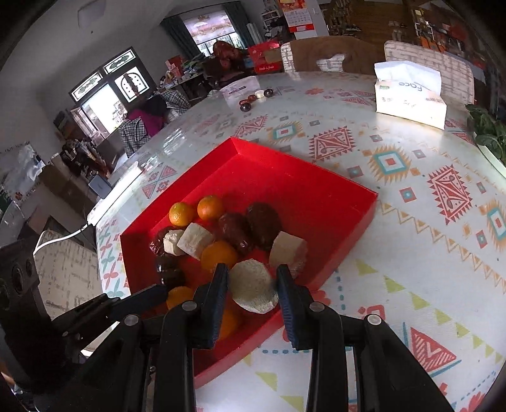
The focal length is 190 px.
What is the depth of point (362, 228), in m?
0.145
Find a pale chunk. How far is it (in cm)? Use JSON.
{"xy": [195, 238], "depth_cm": 18.5}
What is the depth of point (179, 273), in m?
0.183
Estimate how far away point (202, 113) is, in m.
0.563
